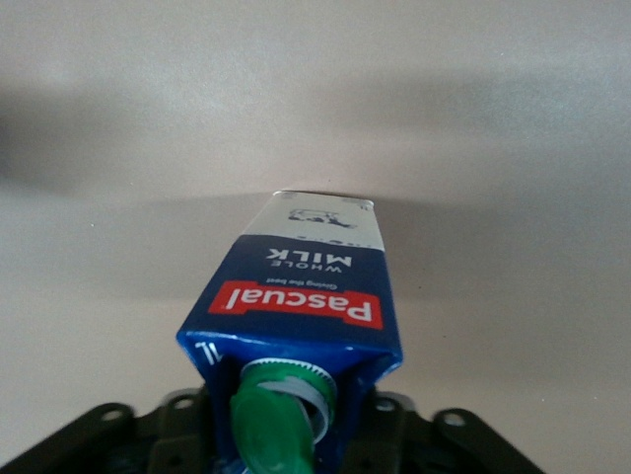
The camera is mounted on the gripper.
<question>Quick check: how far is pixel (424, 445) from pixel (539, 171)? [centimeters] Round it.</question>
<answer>Approximately 24cm.</answer>
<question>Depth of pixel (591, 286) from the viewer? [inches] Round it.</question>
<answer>Approximately 12in.</answer>
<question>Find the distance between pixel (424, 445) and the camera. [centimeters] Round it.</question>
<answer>Approximately 11cm.</answer>
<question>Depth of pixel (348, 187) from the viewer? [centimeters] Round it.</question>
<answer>Approximately 28cm.</answer>
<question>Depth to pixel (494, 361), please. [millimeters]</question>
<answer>Approximately 333mm.</answer>
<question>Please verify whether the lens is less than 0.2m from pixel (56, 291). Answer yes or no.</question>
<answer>No.</answer>
